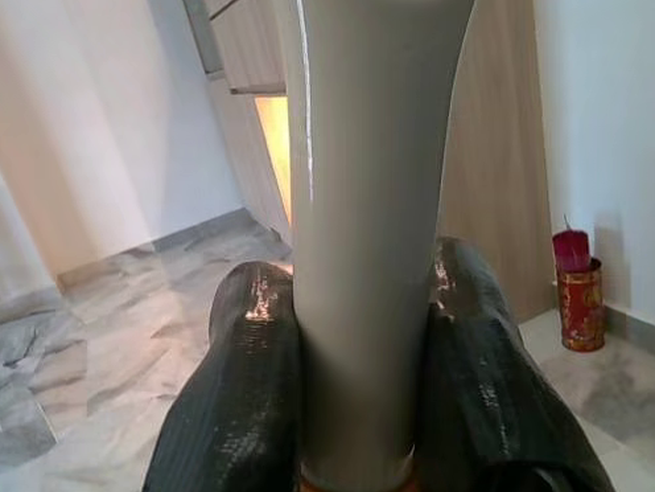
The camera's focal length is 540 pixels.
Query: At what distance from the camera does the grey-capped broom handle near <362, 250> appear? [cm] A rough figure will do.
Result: 7
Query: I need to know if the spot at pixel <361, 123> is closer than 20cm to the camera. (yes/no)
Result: Yes.
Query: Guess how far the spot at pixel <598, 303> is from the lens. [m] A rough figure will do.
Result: 1.28
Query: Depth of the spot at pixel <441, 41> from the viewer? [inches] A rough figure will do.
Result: 3
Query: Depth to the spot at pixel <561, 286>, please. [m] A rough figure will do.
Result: 1.30
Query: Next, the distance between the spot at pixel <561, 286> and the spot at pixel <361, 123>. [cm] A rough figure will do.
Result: 136
